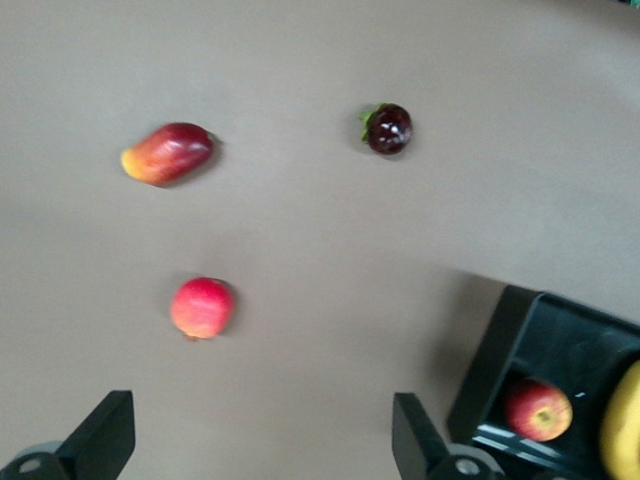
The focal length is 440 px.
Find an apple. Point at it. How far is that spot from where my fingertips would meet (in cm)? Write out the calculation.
Where the fingertips would meet: at (263, 415), depth ≈ 16.4 cm
Apple: at (538, 409), depth ≈ 53.5 cm
Forward = object depth - fingertip depth = 53.5 - 16.4 = 37.1 cm
Right of the fingertips ≈ 31.4 cm
Down from the fingertips ≈ 13.4 cm
Total distance = √(forward² + right² + down²) = √(37.1² + 31.4² + 13.4²) = 50.4 cm
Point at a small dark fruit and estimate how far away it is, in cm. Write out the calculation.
Pixel: (386, 125)
Opposite edges: (385, 103), (388, 154)
Size in pixels = √((388 - 385)² + (154 - 103)²) = 51 px
Physical size ≈ 6.1 cm
Distance = focal length × physical size / size in pixels = 440 × 6.1 / 51 = 52.6 cm
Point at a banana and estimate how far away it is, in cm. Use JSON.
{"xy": [625, 419], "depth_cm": 55.7}
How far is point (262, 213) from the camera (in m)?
0.604
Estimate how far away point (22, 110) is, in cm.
61.8
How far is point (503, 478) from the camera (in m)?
0.107
